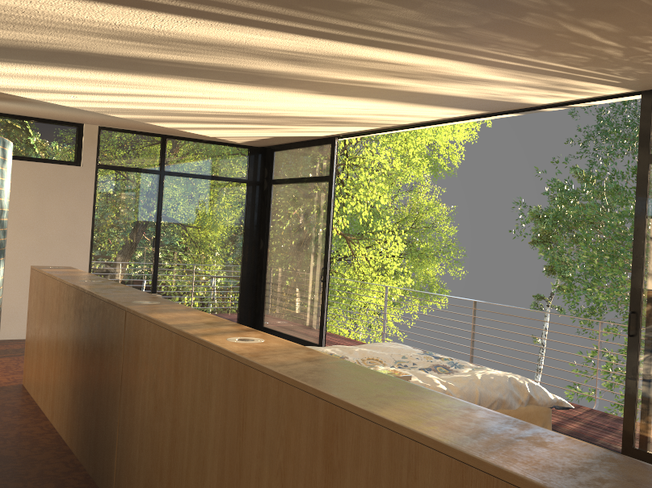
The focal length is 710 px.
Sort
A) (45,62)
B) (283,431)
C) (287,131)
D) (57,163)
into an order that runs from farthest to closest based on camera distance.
(57,163) > (287,131) > (45,62) > (283,431)

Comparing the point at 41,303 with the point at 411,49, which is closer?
the point at 411,49

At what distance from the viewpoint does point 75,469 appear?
4.12 metres

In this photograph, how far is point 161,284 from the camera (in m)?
9.14

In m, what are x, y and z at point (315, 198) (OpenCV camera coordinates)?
(-0.12, -0.53, 8.45)

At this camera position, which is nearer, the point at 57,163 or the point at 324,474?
the point at 324,474

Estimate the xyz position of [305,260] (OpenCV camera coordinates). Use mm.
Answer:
(-235, 191, 8581)

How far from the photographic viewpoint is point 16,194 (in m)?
8.18

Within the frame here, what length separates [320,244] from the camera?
830 centimetres

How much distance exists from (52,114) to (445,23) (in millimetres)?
4711

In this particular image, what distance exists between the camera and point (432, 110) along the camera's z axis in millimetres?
5288

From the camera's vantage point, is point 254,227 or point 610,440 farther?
point 254,227

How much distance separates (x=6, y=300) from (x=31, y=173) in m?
1.42

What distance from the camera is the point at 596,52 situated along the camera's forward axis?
2802 millimetres

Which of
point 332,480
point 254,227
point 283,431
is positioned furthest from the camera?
point 254,227

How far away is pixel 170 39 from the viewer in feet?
6.96

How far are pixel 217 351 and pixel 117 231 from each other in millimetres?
6646

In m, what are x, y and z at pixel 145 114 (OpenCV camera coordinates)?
(-1.08, -0.78, 4.37)

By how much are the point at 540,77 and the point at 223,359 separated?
2.15 metres

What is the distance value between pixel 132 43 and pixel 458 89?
218 centimetres

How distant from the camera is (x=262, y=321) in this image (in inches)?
375

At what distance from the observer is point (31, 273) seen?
6.03 metres

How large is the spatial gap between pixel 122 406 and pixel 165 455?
66 centimetres
